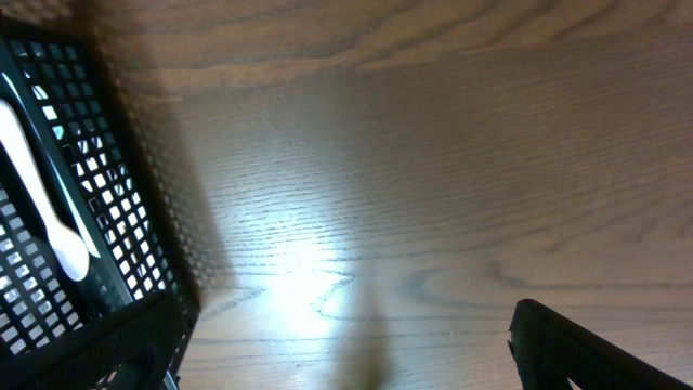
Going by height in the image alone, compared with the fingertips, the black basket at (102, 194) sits higher.
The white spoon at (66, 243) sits 31.8 centimeters from the gripper's fingertips.
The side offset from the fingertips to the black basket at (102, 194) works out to 16.5 centimeters to the left.
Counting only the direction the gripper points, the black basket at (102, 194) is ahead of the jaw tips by 14.3 centimeters.
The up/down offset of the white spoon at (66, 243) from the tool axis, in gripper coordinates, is 9.4 centimeters down.
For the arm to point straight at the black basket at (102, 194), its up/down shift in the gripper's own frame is 2.8 centimeters down.
